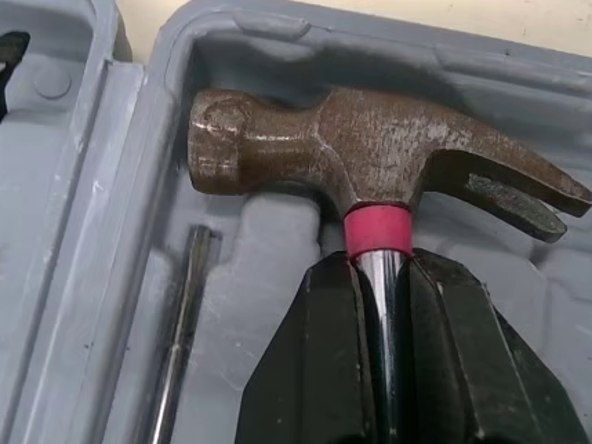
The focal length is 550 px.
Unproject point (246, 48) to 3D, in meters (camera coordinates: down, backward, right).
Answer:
(-0.035, -0.110, -0.010)

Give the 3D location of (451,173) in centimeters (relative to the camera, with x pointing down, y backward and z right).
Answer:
(-0.9, -10.1, 3.0)

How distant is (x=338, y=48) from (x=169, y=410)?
3.02 inches

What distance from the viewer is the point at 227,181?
0.335 feet

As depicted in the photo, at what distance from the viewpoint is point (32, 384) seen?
0.332 ft

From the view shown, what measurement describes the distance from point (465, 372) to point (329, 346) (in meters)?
0.018

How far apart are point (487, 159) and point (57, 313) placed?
0.084 m

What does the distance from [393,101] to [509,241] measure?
1.48 inches

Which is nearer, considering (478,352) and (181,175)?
(478,352)

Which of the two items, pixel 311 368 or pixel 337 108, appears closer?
pixel 311 368

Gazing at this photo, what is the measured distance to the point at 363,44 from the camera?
0.107 meters

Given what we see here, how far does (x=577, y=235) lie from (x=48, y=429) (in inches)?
4.27

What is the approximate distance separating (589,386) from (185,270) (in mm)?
82

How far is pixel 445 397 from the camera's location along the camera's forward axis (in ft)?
0.210

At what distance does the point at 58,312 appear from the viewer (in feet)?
0.338

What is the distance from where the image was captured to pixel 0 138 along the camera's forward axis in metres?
0.112

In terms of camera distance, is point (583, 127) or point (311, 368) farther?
point (583, 127)

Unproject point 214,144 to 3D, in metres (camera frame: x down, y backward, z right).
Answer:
(-0.014, -0.100, -0.015)

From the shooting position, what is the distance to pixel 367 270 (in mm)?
92

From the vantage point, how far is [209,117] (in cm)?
10.0

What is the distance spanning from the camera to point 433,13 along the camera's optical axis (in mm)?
127
